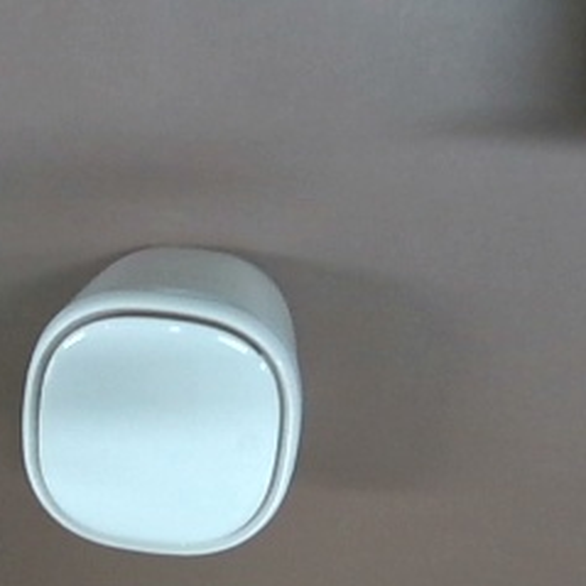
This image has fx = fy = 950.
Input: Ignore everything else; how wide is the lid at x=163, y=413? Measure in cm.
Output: ~11.8 centimeters
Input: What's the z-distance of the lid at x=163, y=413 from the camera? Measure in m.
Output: ~0.451 meters
